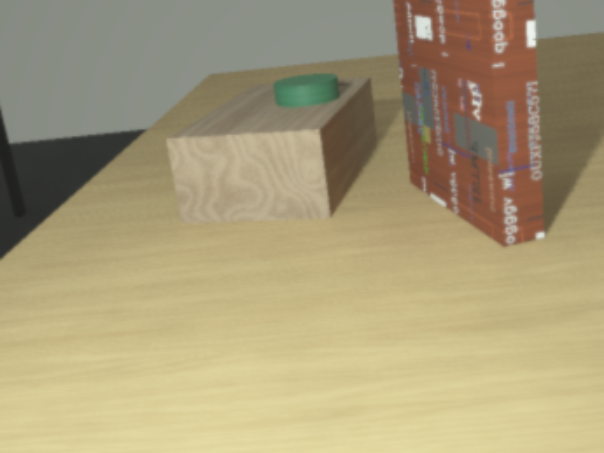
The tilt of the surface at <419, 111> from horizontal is 90°.
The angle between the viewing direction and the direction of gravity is 70°.
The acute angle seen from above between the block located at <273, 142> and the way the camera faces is 18°.
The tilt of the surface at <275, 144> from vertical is 0°.
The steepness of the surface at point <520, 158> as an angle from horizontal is 90°.
